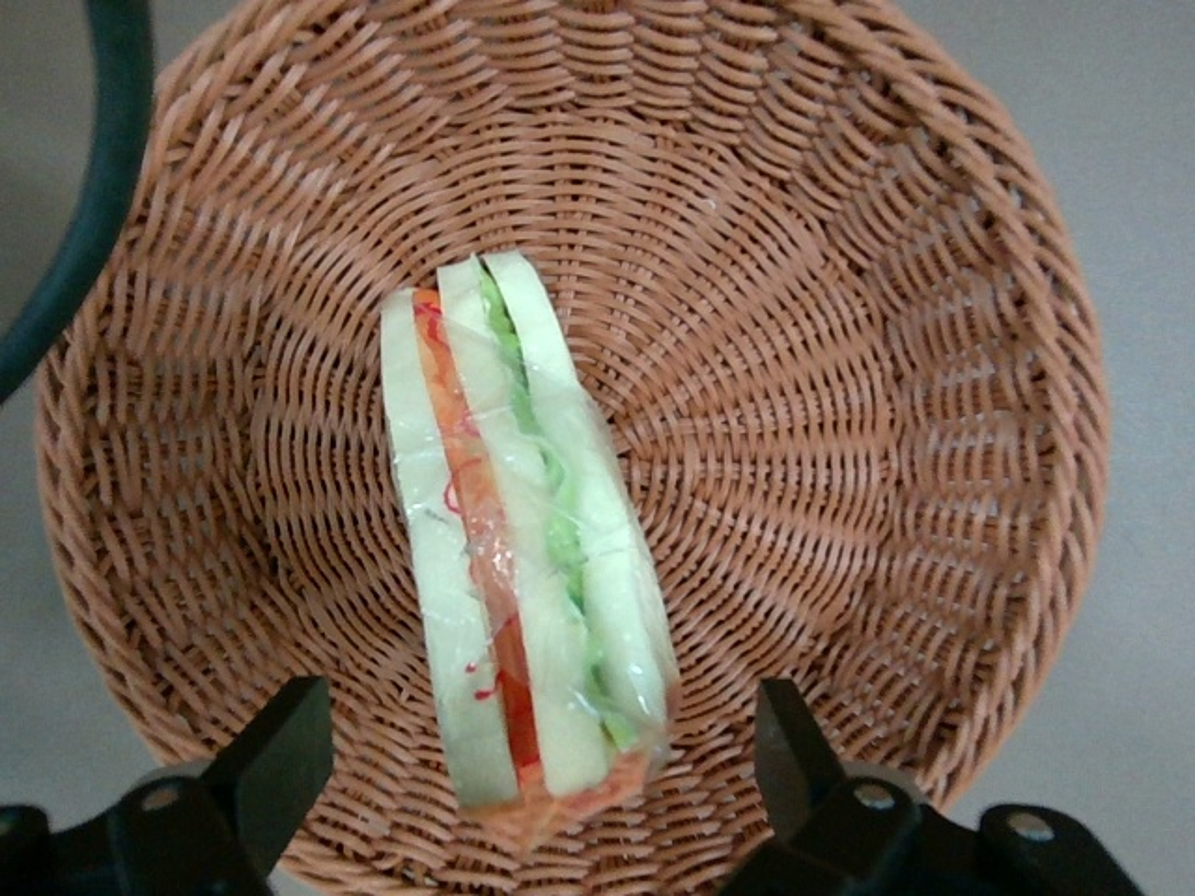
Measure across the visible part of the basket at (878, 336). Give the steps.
Actual size ≈ 29.0 cm
Edge pixels: (38, 448), (1106, 448)
Apparent size = 1106 - 38 = 1068 px
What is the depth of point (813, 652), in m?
0.244
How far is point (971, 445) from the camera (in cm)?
21.1
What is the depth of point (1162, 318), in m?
0.239
